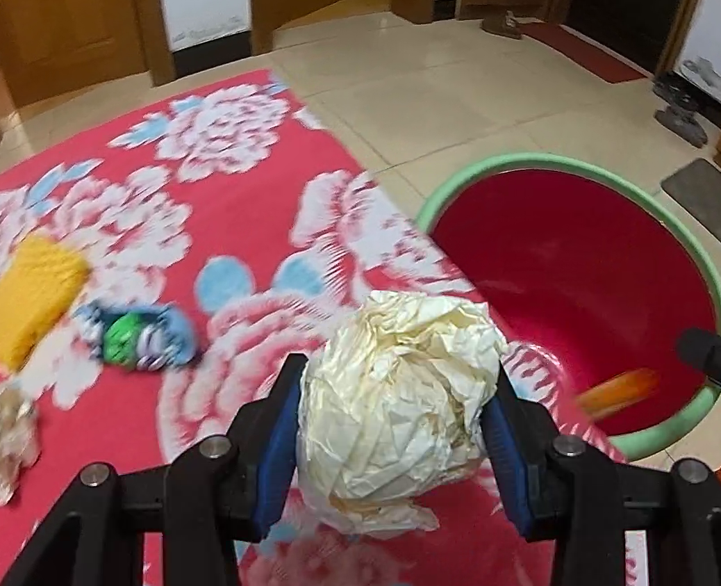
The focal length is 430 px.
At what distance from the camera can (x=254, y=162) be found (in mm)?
284

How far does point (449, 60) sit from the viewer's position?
1.609 meters

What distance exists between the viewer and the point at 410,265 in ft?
0.754

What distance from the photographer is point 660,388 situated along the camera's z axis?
270 millimetres

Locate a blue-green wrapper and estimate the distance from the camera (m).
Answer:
(140, 342), 0.178 m

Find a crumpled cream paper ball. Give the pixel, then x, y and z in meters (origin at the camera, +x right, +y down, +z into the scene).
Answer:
(390,443), at (0.006, 0.032, 0.086)

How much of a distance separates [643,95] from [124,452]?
231.1cm

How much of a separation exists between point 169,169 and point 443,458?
278mm

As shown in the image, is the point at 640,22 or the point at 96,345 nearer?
the point at 96,345

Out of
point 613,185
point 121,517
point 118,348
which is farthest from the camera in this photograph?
point 613,185

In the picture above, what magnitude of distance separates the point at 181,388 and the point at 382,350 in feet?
0.425

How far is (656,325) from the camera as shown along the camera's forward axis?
310 mm

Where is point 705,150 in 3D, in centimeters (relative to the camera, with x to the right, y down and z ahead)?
(149.2, -59.2, 132.9)

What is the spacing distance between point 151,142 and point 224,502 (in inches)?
12.53

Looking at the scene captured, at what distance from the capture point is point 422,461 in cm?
8.8

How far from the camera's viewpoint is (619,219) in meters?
0.317

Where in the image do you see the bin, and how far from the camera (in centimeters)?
[542, 161], 31.4 centimeters

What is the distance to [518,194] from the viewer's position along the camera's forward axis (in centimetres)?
33.2

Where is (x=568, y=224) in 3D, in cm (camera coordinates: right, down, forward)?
(18.7, -5.9, 35.0)

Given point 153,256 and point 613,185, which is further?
point 613,185

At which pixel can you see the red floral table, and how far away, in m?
(237, 185), 0.270 m
